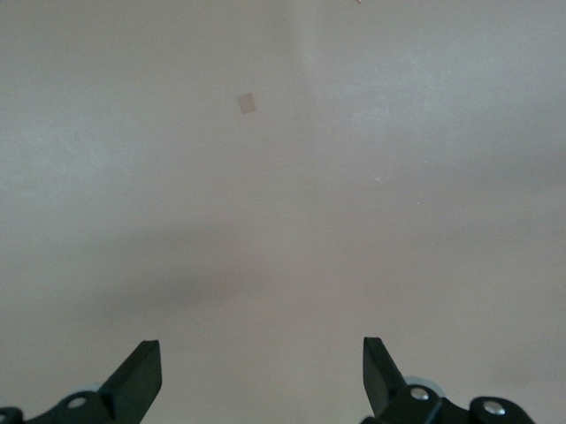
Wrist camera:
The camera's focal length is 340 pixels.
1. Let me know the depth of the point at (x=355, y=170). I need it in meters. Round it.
0.56 m
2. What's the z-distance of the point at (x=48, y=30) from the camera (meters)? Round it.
0.52 m
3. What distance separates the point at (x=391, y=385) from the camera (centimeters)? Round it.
11 cm
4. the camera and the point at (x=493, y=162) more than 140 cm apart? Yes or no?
No
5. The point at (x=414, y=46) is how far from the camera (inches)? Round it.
21 in
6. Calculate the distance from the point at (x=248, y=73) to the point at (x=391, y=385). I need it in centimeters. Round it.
51 cm
